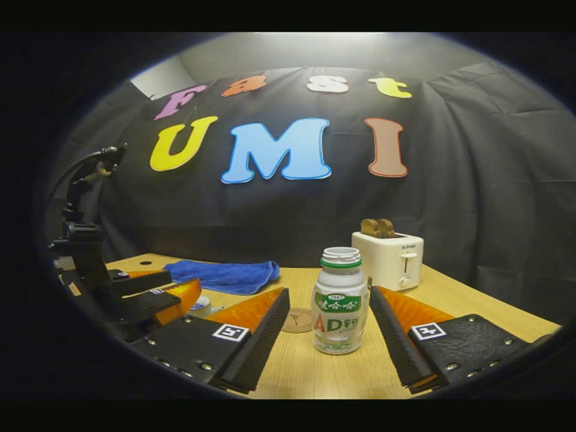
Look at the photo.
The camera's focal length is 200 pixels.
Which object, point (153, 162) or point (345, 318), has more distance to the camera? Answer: point (153, 162)
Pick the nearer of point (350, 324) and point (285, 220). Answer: point (350, 324)
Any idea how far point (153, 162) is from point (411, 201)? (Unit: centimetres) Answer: 104.0
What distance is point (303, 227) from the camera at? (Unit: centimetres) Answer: 60.2
